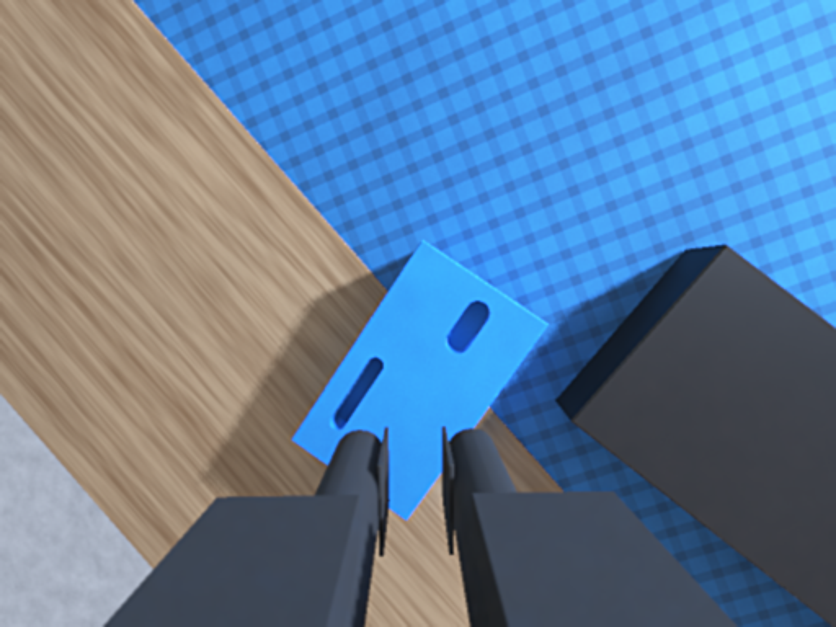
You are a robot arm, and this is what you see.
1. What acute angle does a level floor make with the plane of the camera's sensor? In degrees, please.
Approx. 8 deg.
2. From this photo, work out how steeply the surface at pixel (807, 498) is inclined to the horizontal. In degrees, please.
Approx. 0 deg.
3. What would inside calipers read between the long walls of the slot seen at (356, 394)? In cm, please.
Approx. 0.7 cm.
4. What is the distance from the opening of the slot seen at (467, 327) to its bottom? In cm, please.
Approx. 0.9 cm.
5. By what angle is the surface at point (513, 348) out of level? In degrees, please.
Approx. 0 deg.
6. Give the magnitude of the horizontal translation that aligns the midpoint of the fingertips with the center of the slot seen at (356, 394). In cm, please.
Approx. 3.4 cm.
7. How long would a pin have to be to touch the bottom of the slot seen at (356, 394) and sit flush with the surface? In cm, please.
Approx. 1.4 cm.
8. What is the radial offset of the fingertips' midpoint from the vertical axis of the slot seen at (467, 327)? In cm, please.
Approx. 3.5 cm.
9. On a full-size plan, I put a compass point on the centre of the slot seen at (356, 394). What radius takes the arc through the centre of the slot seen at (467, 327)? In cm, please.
Approx. 5.7 cm.
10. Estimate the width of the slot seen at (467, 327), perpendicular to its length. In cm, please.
Approx. 1.1 cm.
